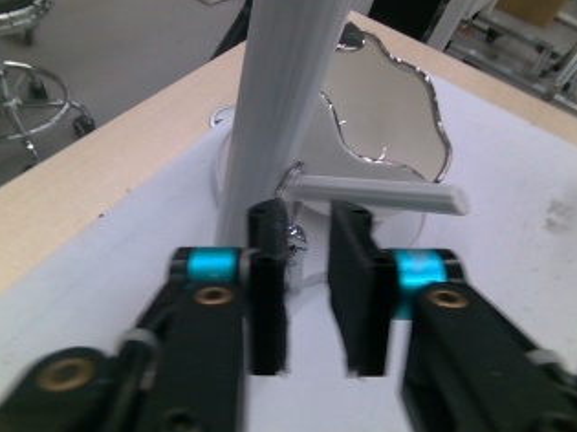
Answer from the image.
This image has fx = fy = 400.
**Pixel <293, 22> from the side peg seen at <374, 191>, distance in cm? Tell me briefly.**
Close to 4 centimeters.

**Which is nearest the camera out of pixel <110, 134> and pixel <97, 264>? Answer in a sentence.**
Pixel <97, 264> sits closer.

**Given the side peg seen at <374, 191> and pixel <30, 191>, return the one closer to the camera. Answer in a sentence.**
The closer one is the side peg seen at <374, 191>.

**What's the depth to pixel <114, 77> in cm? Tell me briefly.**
138 centimeters.

